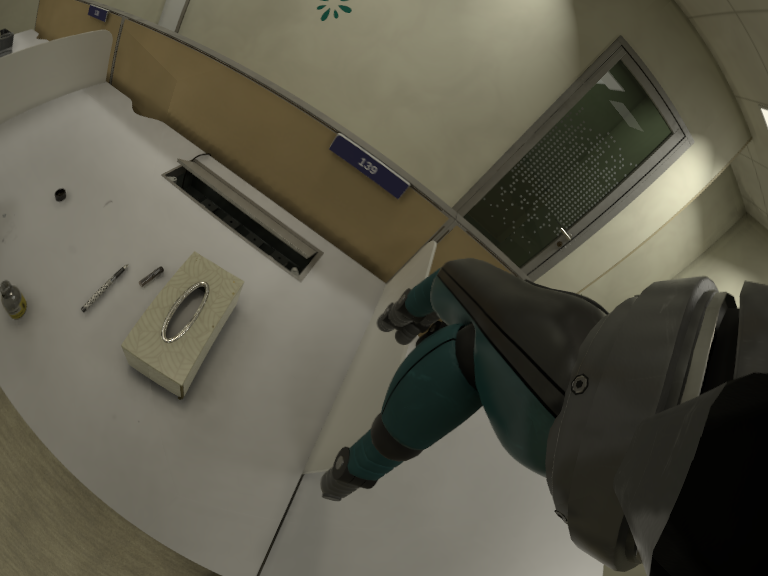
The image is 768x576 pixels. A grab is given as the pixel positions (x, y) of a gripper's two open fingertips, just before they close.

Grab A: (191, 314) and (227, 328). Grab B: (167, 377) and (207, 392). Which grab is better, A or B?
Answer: A

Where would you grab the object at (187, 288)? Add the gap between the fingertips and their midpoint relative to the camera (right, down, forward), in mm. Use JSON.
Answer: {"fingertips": [[186, 321], [218, 340]], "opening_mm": 59, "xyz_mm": [-271, 64, 399]}

